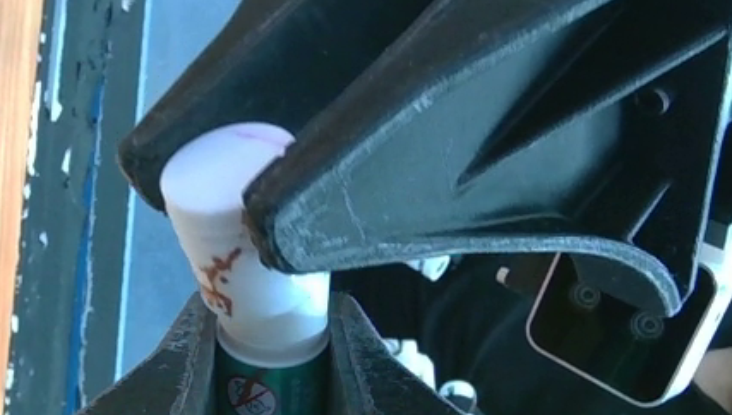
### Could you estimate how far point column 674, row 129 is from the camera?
140 millimeters

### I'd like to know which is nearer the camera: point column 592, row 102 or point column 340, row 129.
point column 340, row 129

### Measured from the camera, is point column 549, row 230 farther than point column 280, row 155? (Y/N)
Y

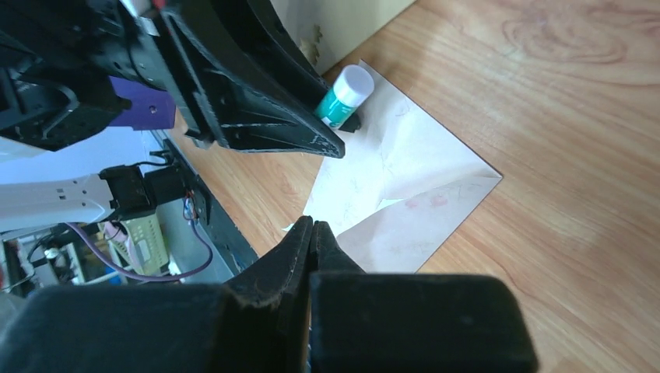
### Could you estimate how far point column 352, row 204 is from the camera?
265 millimeters

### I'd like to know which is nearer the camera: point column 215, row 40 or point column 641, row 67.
point column 641, row 67

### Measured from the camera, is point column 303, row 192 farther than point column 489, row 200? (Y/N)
Y

